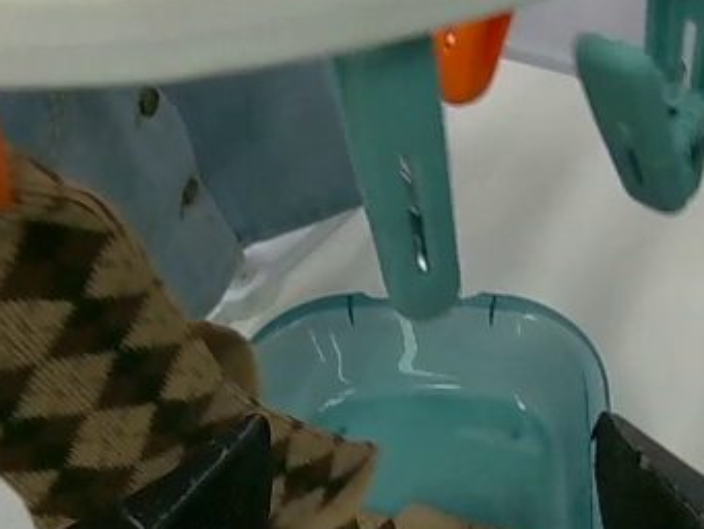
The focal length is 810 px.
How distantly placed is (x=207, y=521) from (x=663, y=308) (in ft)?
1.854

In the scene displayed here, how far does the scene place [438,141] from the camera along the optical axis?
140mm

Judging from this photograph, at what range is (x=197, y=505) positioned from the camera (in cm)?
10.4

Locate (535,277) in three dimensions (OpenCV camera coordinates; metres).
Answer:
(0.151, 0.011, 0.652)

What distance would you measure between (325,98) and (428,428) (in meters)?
0.244

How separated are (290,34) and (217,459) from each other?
0.204ft

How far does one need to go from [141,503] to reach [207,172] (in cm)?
43.1

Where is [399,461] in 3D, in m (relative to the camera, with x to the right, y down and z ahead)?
(0.035, 0.142, 0.572)

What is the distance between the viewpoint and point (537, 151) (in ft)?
2.425

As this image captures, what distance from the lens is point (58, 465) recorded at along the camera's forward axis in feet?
0.838

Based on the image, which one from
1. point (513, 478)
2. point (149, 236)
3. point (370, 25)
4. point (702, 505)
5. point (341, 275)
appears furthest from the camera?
point (341, 275)

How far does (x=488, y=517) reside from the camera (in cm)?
53.3

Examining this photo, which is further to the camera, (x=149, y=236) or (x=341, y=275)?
(x=341, y=275)

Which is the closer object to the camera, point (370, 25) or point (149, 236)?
point (370, 25)

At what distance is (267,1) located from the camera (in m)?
0.112

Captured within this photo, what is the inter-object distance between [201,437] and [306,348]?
0.958ft

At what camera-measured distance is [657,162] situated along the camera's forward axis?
0.545 feet

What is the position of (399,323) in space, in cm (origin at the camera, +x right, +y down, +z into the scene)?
(3.4, 4.2, 56.9)

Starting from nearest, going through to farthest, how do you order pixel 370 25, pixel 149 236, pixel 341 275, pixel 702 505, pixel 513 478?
pixel 702 505 < pixel 370 25 < pixel 149 236 < pixel 513 478 < pixel 341 275

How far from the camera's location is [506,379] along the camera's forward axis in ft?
1.872

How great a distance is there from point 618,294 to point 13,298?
1.653 ft

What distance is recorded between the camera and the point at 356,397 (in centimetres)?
60.9
